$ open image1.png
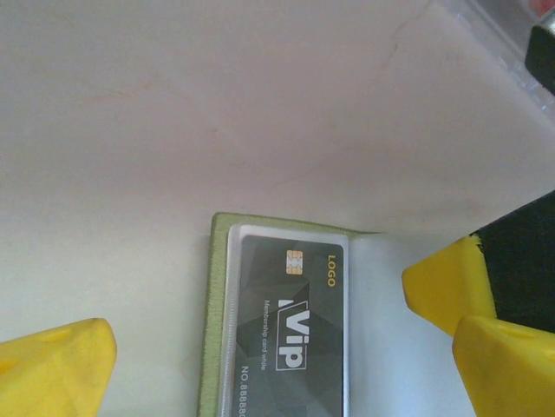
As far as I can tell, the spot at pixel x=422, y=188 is 21 centimeters from the camera.
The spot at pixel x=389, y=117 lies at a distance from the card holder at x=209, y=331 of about 17 centimeters.
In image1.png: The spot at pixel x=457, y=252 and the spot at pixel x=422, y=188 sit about 13 centimeters from each other.
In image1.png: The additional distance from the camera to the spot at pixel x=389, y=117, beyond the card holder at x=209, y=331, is 7 centimeters.
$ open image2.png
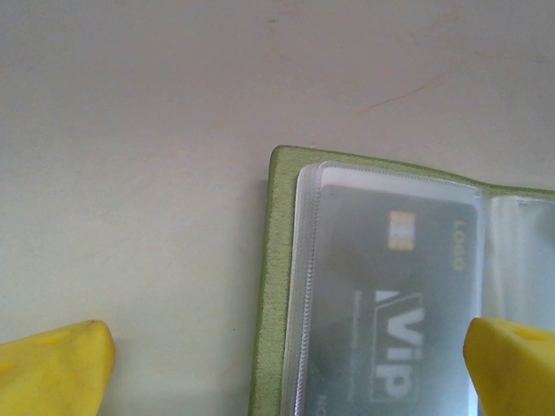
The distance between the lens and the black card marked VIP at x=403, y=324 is 10 centimeters.
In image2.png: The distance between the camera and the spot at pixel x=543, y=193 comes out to 12 centimeters.
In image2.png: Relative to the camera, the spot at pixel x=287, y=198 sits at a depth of 10 centimeters.
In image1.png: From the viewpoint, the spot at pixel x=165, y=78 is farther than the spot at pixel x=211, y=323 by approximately 4 centimeters.
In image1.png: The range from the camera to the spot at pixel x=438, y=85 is 24 centimeters.
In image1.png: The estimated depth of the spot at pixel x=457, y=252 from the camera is 10 centimeters.
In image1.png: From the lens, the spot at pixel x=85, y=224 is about 16 centimeters away.
